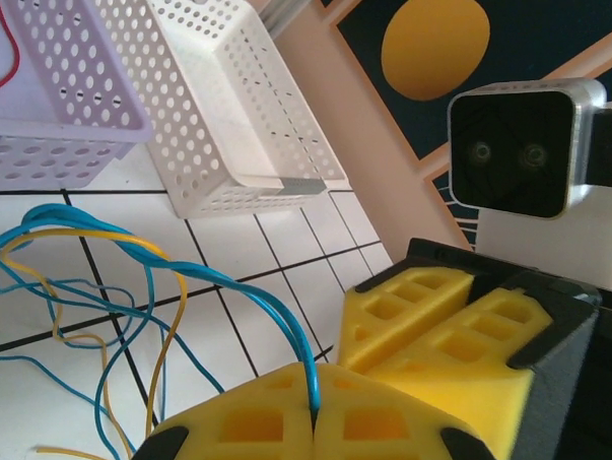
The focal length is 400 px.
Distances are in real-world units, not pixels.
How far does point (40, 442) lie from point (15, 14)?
32.5cm

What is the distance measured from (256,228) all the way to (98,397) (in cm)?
24.0

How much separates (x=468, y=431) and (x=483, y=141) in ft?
0.33

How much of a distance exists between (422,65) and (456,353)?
2.260 ft

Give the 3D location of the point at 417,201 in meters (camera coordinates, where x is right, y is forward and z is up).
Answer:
(0.198, 0.716, 0.050)

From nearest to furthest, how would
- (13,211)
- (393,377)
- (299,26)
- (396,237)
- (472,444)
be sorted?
1. (472,444)
2. (393,377)
3. (13,211)
4. (396,237)
5. (299,26)

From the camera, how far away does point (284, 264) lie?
0.45 meters

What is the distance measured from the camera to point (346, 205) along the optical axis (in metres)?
0.65

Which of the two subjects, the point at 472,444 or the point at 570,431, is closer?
the point at 472,444

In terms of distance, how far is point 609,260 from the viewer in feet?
0.43

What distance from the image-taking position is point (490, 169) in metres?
0.14

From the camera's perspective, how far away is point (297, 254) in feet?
1.57

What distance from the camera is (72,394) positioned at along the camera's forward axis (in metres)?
0.23

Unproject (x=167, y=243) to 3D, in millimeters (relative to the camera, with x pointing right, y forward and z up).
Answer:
(-117, 340, -11)

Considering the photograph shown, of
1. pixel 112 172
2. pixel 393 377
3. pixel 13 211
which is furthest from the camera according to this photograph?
pixel 112 172

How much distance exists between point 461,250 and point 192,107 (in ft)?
0.85

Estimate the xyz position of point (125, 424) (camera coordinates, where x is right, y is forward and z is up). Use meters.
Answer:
(-0.112, 0.243, -0.120)

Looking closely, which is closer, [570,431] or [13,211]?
[570,431]

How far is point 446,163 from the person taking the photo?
0.69m

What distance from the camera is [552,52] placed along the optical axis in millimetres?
594

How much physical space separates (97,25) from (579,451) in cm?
35.5

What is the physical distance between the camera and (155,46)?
13.83 inches

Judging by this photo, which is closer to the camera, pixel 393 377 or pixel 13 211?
pixel 393 377
